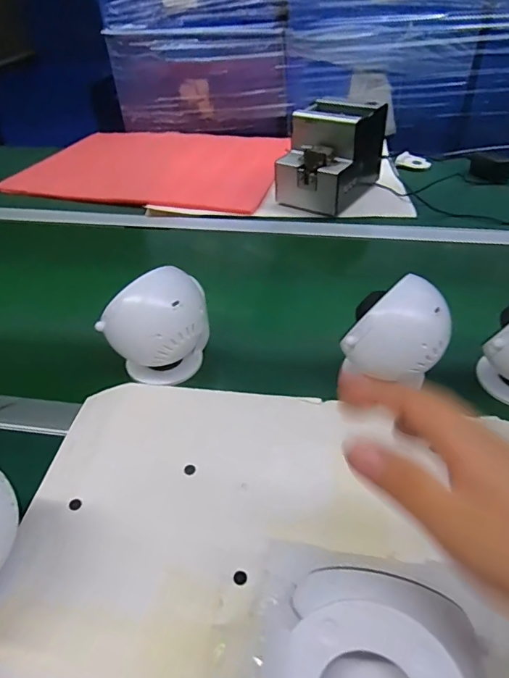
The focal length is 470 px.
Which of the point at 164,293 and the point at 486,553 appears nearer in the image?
the point at 486,553

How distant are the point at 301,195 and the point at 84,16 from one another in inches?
60.95

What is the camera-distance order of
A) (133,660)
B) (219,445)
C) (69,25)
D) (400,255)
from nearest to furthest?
(133,660), (219,445), (400,255), (69,25)

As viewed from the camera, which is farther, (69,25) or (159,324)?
(69,25)

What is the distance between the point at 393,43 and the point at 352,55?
0.287 ft

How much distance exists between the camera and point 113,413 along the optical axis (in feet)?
1.548

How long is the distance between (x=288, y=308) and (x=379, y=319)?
726 mm

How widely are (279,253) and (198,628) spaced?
0.896 metres

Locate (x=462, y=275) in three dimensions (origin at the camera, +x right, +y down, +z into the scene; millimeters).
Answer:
(421, -129, 949)

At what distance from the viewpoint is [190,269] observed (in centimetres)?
118.0

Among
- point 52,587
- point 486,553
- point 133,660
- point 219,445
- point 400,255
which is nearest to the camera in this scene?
point 486,553

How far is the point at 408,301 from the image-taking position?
1.416 feet

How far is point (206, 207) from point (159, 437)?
54.8 centimetres

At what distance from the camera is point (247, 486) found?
1.358 ft

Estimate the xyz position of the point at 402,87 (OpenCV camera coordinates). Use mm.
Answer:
(332, -564, 1048)

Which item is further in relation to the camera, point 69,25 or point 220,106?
point 69,25

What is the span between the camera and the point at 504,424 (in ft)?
1.474

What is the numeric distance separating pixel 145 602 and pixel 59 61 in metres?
2.101

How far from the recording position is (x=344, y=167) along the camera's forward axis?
0.787 meters

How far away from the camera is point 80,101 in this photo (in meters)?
1.848

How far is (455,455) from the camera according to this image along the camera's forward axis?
0.204 m

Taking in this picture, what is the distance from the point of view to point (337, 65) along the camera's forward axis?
1.049 m

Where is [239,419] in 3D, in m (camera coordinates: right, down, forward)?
(-0.015, 0.080, 0.462)
